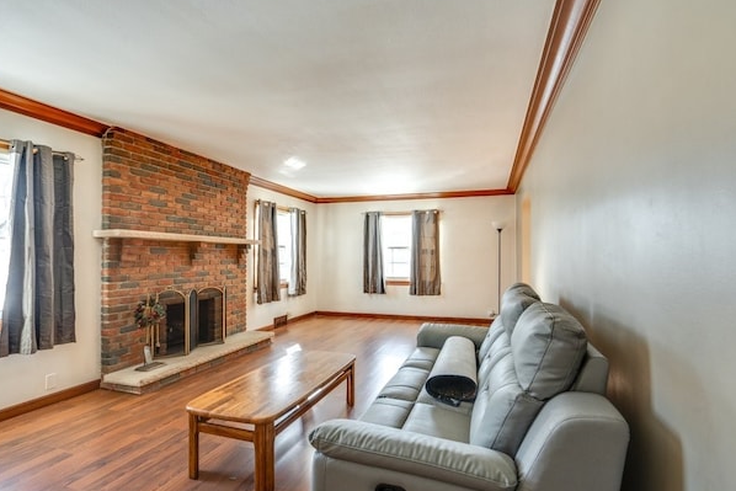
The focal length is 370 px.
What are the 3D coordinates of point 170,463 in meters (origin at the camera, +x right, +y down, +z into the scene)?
(-1.19, 1.32, 2.28)

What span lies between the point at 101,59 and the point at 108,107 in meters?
0.89

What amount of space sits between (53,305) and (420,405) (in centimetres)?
309

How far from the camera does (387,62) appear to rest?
2.32 metres

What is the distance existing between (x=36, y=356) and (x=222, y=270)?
2121 millimetres

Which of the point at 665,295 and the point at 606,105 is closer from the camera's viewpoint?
the point at 665,295

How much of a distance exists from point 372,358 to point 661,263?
3.80m

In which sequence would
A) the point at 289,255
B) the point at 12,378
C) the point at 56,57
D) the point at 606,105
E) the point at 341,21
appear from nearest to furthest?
the point at 606,105 < the point at 341,21 < the point at 56,57 < the point at 12,378 < the point at 289,255

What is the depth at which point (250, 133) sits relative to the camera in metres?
3.68

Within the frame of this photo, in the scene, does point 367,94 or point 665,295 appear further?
point 367,94

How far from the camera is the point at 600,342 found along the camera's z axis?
1629 mm

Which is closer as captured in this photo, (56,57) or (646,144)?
(646,144)

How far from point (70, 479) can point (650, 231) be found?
3.04 meters

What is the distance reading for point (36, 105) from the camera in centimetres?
304

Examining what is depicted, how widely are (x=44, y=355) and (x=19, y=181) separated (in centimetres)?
142

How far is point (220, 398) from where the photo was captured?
7.25 ft

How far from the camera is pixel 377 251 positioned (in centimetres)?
723

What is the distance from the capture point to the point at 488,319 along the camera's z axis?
22.0ft

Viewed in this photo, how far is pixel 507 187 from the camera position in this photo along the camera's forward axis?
21.0 feet

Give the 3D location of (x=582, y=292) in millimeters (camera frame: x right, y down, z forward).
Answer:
(1116, 243, 1915)

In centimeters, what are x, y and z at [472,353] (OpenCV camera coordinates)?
(72, 75, 256)

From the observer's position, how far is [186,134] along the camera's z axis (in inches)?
148

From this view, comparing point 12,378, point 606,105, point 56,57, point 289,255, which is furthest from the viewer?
point 289,255
